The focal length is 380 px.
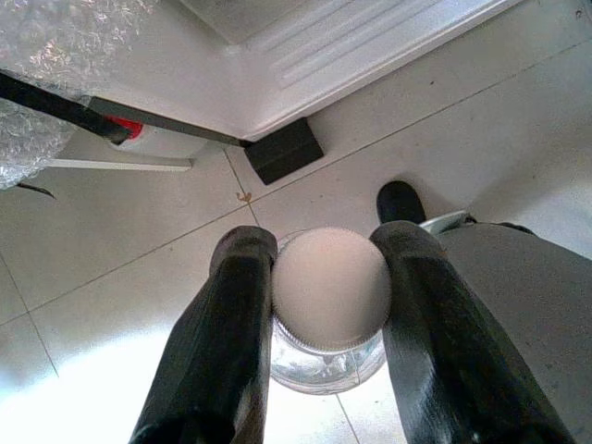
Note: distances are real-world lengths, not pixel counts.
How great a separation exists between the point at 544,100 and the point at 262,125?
423mm

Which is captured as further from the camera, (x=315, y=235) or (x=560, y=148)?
(x=560, y=148)

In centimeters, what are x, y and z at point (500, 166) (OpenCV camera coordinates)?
(31.0, -8.7, 57.8)

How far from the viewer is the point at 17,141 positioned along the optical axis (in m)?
0.20

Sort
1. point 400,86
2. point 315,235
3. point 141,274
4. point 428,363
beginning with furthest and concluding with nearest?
point 141,274
point 400,86
point 315,235
point 428,363

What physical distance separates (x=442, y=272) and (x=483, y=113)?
587 millimetres

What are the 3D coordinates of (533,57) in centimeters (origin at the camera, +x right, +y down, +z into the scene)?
(32.6, -23.2, 52.2)

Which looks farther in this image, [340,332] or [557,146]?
[557,146]

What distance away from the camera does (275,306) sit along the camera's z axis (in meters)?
0.08

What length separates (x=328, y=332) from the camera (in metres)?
0.08

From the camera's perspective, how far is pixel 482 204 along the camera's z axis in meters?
0.58

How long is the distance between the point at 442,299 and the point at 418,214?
0.55 m

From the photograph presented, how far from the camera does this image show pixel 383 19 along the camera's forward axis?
43.0 cm

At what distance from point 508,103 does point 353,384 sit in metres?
0.60

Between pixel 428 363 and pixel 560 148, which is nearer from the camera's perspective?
pixel 428 363

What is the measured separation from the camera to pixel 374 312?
3.10 inches

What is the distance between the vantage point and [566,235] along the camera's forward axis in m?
0.56

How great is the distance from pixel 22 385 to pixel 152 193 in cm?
52.9

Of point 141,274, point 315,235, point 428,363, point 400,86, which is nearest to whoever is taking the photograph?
point 428,363

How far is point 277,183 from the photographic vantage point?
617 mm

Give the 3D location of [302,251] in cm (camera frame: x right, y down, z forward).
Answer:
(0.1, 0.6, 8.5)

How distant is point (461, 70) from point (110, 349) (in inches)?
30.71

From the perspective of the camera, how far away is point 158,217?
0.67m
